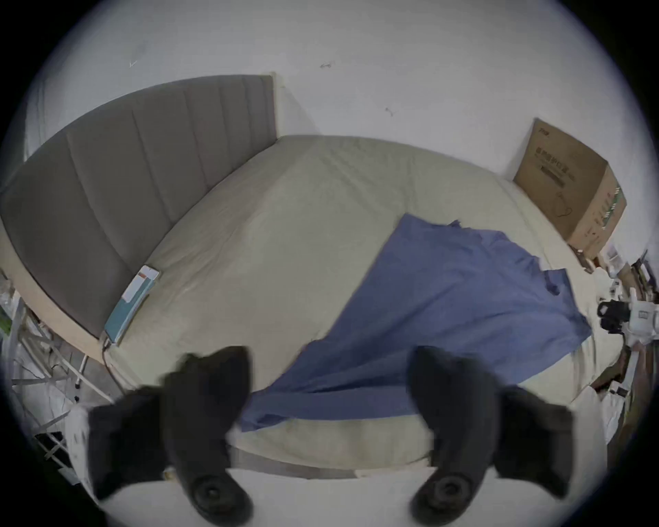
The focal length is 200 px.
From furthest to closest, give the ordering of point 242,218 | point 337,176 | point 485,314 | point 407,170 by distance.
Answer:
point 407,170 > point 337,176 > point 242,218 > point 485,314

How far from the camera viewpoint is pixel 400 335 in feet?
0.78

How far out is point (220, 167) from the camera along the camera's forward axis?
19.82 inches

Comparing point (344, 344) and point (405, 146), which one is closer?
point (344, 344)

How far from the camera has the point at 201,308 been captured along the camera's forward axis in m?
0.25

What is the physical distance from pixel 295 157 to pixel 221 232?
42.9 centimetres

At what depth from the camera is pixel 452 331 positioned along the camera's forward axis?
236mm

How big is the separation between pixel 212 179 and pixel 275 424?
61.4cm

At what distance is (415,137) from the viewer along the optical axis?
837 millimetres

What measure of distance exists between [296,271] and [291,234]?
0.09m

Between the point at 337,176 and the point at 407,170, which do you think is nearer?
the point at 337,176

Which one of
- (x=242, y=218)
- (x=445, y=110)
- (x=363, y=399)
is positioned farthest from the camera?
(x=445, y=110)

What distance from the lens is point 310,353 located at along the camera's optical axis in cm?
22.0

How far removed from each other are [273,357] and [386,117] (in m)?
1.10

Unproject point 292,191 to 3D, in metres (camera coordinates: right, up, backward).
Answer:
(-0.093, 0.183, -0.462)

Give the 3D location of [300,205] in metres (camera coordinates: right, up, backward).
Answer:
(-0.065, 0.132, -0.421)

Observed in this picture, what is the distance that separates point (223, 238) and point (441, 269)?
418mm

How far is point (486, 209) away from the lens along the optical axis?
1.567 feet

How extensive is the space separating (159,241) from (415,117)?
1.17 meters

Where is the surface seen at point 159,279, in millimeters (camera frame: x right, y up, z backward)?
(-329, -29, -282)

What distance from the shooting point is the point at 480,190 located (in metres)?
0.57

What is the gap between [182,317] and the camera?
0.24 m

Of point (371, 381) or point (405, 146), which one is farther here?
point (405, 146)
